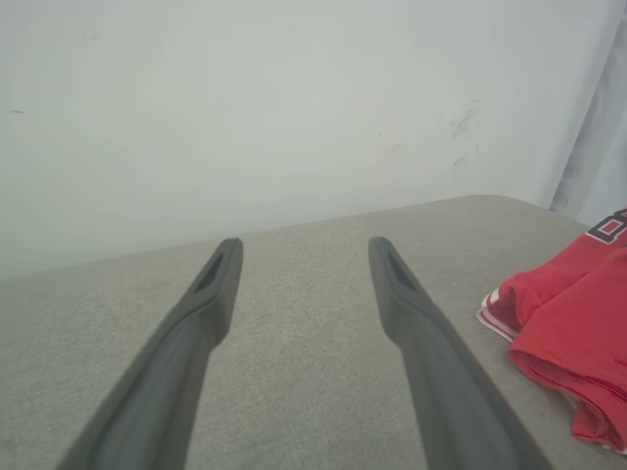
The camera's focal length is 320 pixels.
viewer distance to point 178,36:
45 cm.
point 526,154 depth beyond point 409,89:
24 cm.
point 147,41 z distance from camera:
43 cm.
